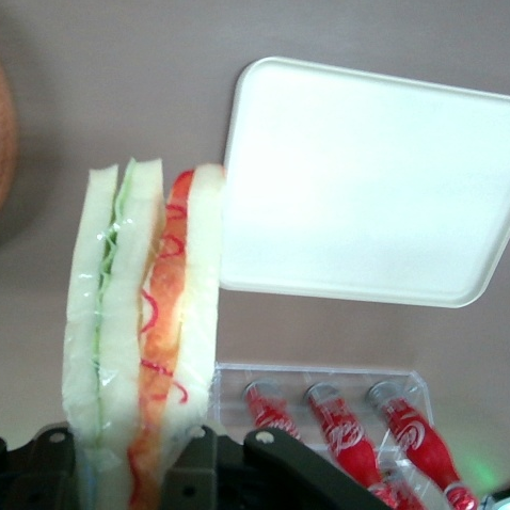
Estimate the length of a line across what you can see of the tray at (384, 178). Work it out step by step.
Real size: about 27.5 cm
Opposite edges: (368, 300), (386, 76)
Size in the image = sqrt((386 - 368)^2 + (300 - 76)^2) = 225 px
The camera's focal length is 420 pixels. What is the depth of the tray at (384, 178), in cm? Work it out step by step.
Distance = focal length * real size / size in the image = 420 * 27.5 / 225 = 51.3 cm
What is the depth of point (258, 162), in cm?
47.0
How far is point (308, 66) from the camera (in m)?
0.435
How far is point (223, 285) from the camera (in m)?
0.529
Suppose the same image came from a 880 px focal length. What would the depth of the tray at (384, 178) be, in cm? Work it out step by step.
Distance = focal length * real size / size in the image = 880 * 27.5 / 225 = 107.6 cm
